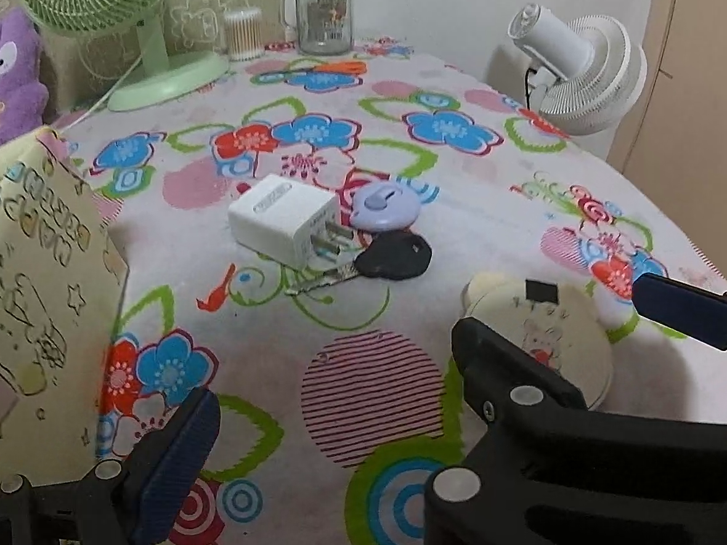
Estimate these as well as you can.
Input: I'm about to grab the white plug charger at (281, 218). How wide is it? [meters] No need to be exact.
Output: Approximately 0.05 m
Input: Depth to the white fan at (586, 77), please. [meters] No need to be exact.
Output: Approximately 0.52 m
